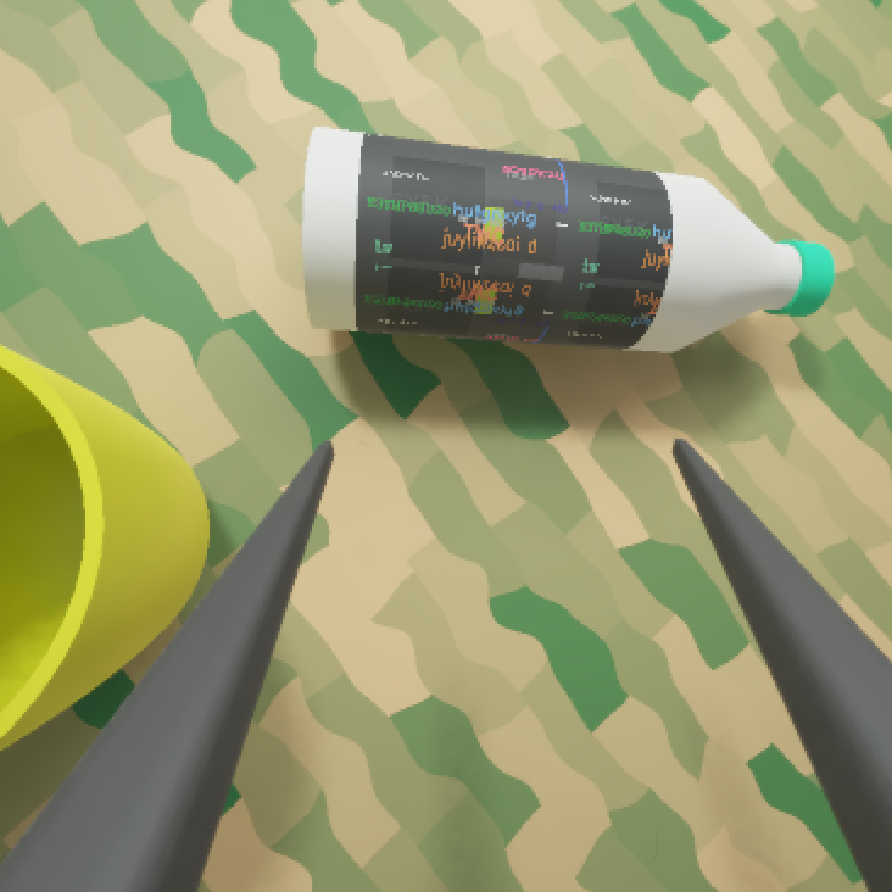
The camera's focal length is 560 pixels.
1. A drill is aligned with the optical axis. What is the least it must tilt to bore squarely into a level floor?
about 10 degrees
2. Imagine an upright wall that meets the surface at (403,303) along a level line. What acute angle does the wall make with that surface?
about 25 degrees
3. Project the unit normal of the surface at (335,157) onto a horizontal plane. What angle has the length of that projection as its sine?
about 15 degrees
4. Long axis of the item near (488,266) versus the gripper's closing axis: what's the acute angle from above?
about 1 degree
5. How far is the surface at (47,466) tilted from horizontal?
about 0 degrees
